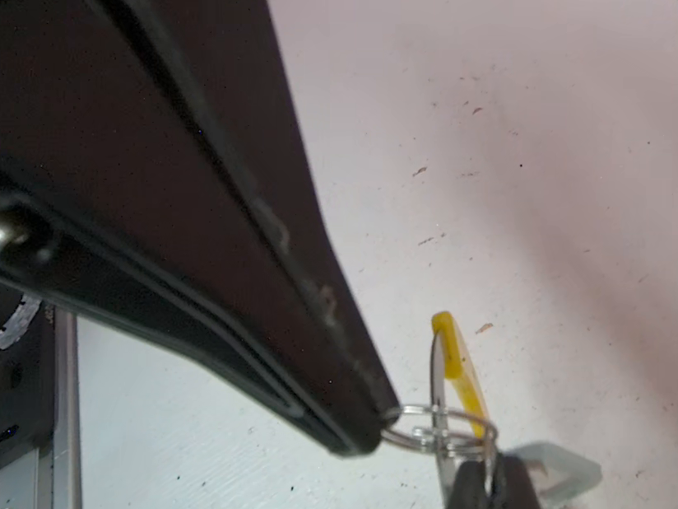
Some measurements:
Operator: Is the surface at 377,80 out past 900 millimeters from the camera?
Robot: No
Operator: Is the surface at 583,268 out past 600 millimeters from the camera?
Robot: No
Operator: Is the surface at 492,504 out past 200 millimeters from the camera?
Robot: No
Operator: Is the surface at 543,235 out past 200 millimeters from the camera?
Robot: Yes
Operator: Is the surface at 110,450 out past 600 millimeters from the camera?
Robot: No
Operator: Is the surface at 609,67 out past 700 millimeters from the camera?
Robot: No
